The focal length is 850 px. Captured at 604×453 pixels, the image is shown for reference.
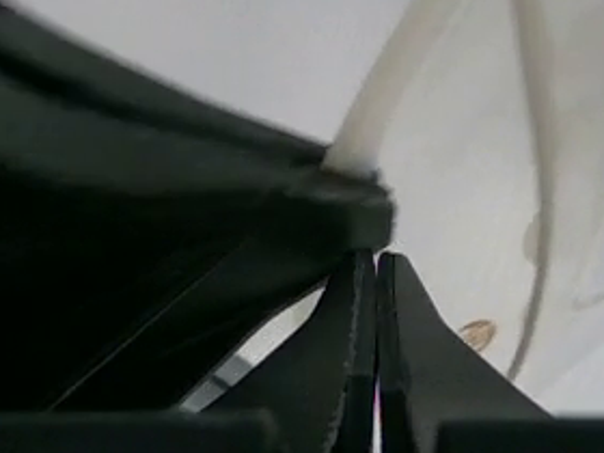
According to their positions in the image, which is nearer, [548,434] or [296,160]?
[548,434]

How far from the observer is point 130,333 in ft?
0.41

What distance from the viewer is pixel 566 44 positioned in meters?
0.26

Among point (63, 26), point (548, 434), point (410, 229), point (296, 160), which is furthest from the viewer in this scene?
point (63, 26)

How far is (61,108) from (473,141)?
0.21m

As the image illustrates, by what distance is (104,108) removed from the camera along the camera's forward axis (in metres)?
0.11

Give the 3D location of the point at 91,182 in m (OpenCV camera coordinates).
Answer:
(-0.024, -0.005, 0.099)

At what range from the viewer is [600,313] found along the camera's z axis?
27.9 cm

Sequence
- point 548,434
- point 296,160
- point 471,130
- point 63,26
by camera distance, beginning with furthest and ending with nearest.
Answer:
point 63,26, point 471,130, point 296,160, point 548,434

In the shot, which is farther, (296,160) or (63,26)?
(63,26)

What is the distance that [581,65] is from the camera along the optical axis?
0.26 m

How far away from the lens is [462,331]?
0.31 metres

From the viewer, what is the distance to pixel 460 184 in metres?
0.30

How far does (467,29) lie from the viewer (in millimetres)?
283

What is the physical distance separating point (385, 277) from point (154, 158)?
1.59 inches

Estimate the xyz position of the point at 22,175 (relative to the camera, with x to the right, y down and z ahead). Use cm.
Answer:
(-2.9, -0.5, 9.0)

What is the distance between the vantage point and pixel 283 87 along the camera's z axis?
1.105 ft

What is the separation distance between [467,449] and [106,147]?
0.08 m

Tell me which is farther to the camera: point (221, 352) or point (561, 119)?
point (561, 119)

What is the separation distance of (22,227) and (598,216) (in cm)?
21.5

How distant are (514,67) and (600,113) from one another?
0.108 ft

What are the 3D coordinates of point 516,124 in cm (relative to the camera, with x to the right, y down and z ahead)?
(7.3, -3.5, 28.0)

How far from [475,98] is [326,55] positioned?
0.211 ft
